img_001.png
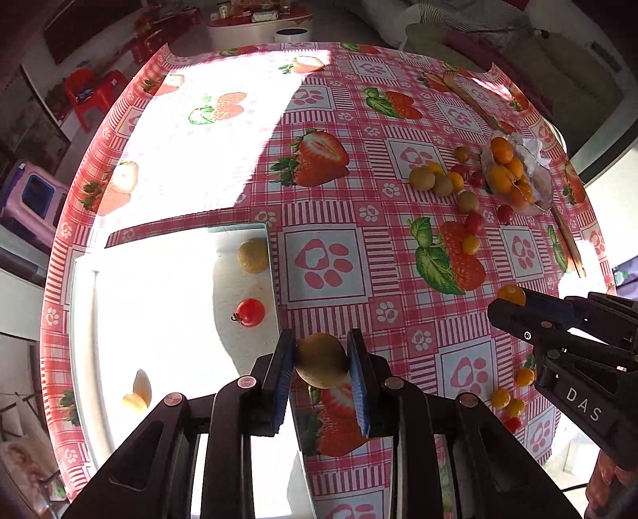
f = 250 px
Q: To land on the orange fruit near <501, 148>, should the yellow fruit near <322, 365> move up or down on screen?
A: up
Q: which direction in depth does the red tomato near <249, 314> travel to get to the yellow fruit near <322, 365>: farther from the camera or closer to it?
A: closer
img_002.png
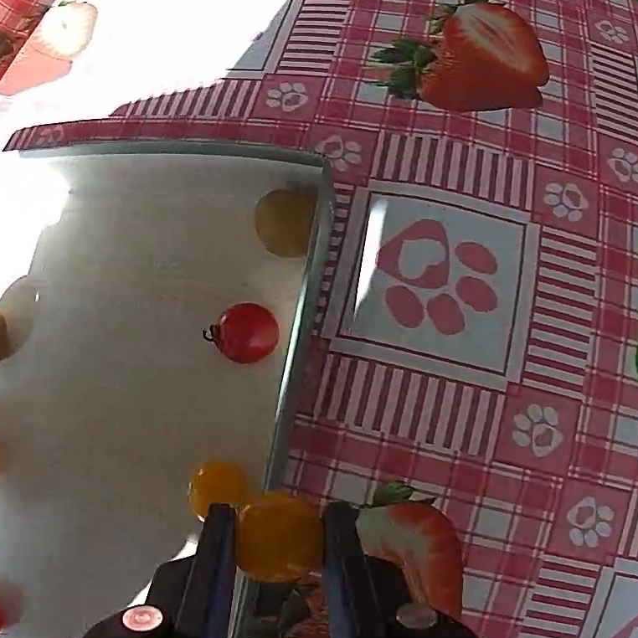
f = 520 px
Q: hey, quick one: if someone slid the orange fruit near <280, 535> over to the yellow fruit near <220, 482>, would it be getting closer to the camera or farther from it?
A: farther
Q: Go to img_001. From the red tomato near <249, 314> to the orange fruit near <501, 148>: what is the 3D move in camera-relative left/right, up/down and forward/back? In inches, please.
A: right by 11.2, up by 7.4, forward by 1.9
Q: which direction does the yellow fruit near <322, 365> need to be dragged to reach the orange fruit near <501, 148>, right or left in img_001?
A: right
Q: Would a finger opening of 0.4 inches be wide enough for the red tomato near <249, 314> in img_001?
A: no
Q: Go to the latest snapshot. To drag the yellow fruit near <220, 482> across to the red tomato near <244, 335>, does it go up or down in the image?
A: up
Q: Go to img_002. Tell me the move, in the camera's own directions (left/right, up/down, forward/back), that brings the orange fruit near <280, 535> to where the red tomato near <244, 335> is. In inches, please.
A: left by 0.5, up by 2.0, forward by 2.6
